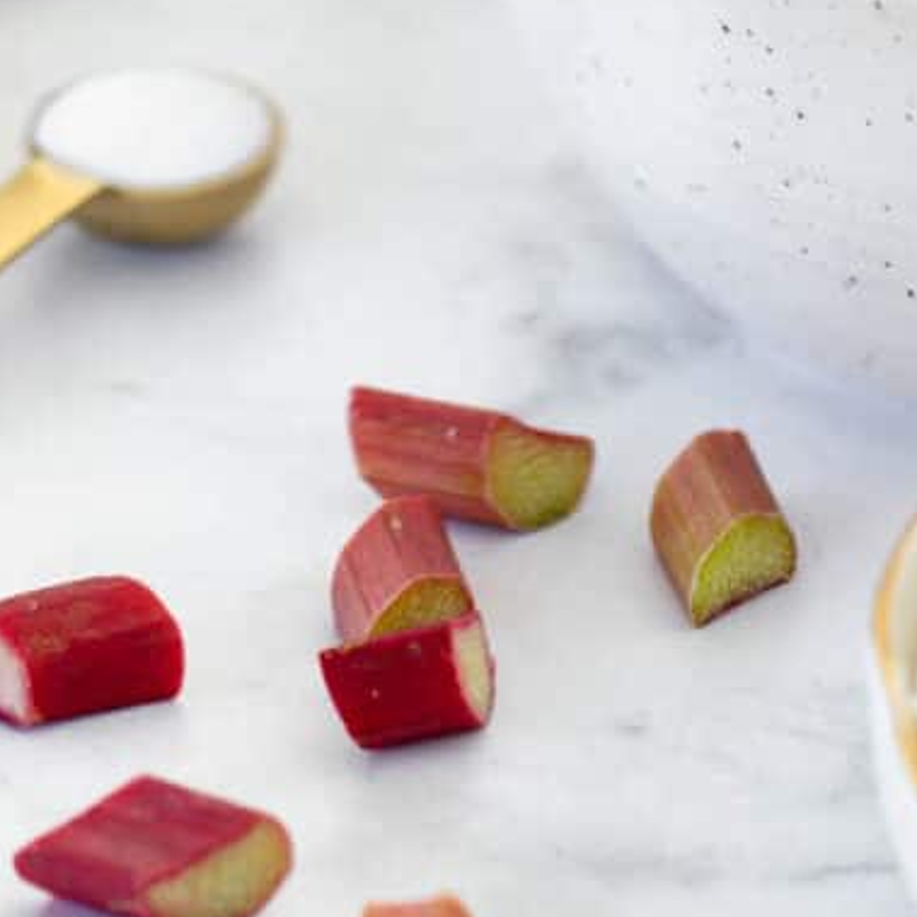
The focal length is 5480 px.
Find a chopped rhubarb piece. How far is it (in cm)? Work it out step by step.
Location: (163, 857)
Endpoints: (18, 855), (291, 860)
Span in pixels = sqrt((291 - 18)**2 + (860 - 855)**2) = 273 px
Real span ~ 2.2 cm
Depth = focal length * real span / span in pixels = 5480 * 2.2 / 273 = 44.2 cm
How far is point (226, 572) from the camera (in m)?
0.479
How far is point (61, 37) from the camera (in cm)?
54.3
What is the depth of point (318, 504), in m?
0.485
